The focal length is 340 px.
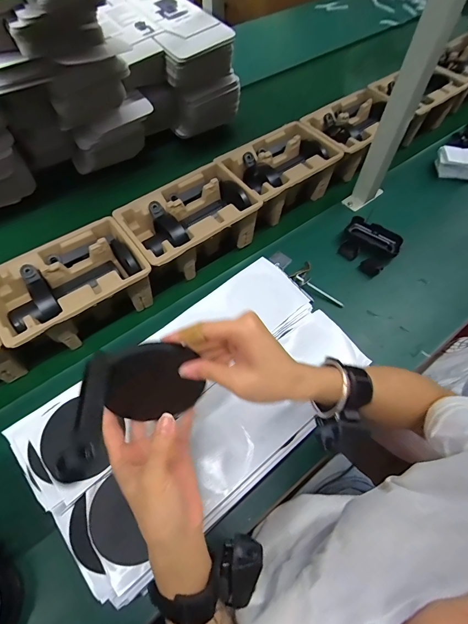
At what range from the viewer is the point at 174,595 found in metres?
0.291

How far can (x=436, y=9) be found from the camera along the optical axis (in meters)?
0.452

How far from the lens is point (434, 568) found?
235 mm

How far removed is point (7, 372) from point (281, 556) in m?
0.458

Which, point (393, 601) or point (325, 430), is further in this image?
point (325, 430)

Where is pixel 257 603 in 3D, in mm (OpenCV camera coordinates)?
(23, 284, 328)

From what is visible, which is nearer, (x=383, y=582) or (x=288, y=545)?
(x=383, y=582)

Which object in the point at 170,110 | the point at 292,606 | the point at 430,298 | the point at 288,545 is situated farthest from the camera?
the point at 170,110

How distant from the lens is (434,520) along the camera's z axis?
27.0cm

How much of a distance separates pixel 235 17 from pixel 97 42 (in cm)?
161.5

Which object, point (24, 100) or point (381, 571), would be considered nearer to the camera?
point (381, 571)

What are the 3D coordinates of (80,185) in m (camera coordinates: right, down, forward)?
(-0.410, -0.340, 0.903)

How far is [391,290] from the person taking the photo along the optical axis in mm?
622

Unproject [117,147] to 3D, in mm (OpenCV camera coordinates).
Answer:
(-259, -363, 746)

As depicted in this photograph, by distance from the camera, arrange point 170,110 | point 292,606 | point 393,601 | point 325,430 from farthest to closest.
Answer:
1. point 170,110
2. point 325,430
3. point 292,606
4. point 393,601

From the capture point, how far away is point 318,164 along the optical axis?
0.645 metres

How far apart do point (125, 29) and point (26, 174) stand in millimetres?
415

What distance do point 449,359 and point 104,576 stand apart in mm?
789

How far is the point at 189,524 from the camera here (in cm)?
29.6

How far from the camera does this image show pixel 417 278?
0.648 metres

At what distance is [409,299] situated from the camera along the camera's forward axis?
2.018 ft

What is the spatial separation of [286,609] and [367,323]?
1.399ft

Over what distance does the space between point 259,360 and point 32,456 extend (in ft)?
0.974
